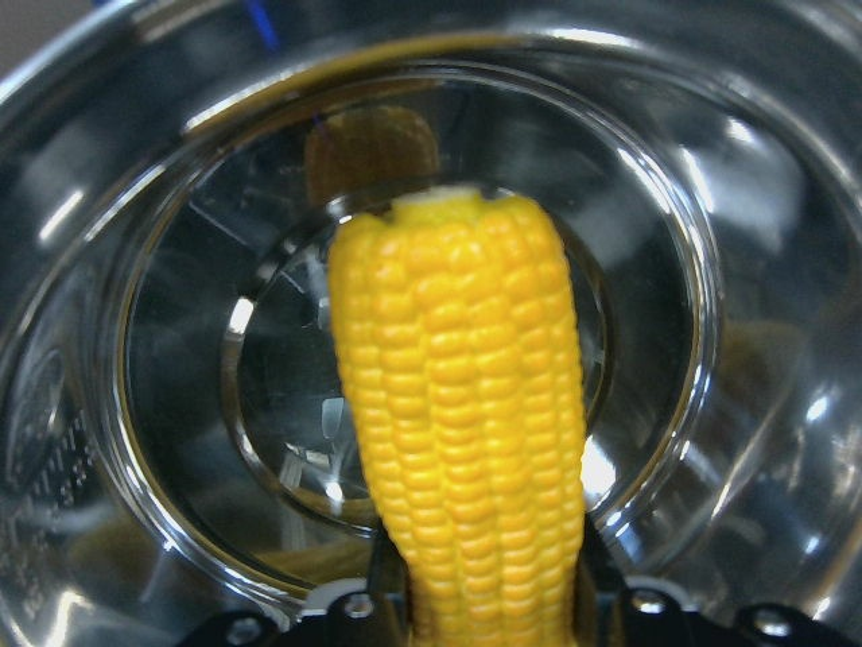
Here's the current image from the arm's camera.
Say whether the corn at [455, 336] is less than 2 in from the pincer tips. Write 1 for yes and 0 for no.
0
